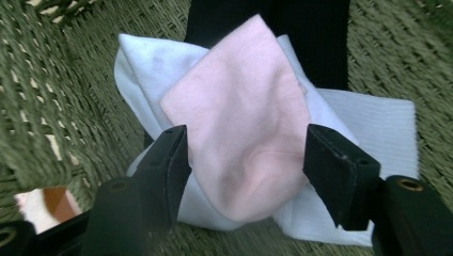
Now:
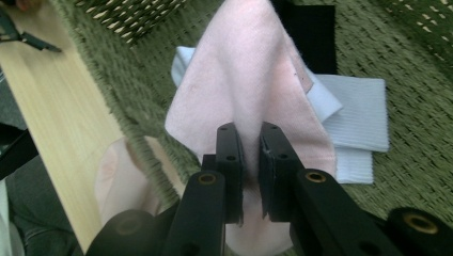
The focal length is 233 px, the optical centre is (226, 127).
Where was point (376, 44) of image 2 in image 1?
[402, 50]
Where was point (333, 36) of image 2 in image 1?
[345, 36]
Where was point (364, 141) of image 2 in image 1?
hidden
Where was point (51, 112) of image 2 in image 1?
out of view
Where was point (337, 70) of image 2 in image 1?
[347, 84]
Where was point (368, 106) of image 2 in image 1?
[390, 139]
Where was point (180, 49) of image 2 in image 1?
[123, 39]
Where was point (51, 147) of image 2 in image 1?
out of view
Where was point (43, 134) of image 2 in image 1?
out of view
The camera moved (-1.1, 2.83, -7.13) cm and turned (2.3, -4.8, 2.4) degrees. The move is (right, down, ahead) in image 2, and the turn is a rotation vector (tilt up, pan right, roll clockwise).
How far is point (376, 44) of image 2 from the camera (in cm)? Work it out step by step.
In image 1: (402, 50)
Lens distortion: small
Without the rotation = (402, 50) rotated by (-2.3, 4.8, -2.4) degrees = (429, 47)
Disparity in x = 429 - 376 = 53 px
Pixels from centre = 429 - 226 = 203 px
Depth = (focal length × move right - pixels from centre × move ahead) / disparity = (233 × (-1.1) - 203 × (-7.13)) / 53 = (-256.3 - (-1447.39)) / 53 = 1191.09 / 53 = 22.5 cm
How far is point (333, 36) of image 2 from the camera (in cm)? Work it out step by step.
In image 1: (345, 36)
Lens distortion: small
Without the rotation = (345, 36) rotated by (-2.3, 4.8, -2.4) degrees = (365, 37)
Disparity in x = 365 - 333 = 32 px
Pixels from centre = 365 - 226 = 139 px
Depth = (focal length × move right - pixels from centre × move ahead) / disparity = (233 × (-1.1) - 139 × (-7.13)) / 32 = (-256.3 - (-991.07)) / 32 = 734.77 / 32 = 23.0 cm
